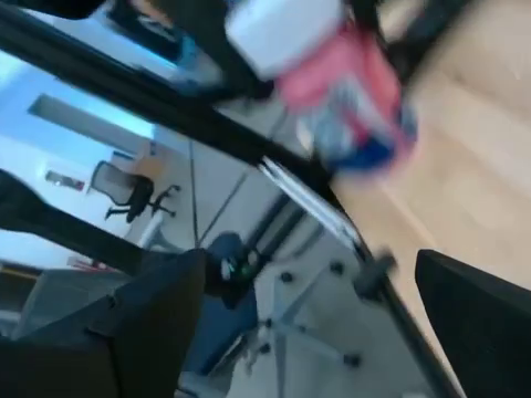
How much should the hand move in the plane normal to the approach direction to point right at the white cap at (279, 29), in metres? left 0.011 m; up 0.066 m
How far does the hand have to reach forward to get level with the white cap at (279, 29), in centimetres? about 2.2 cm
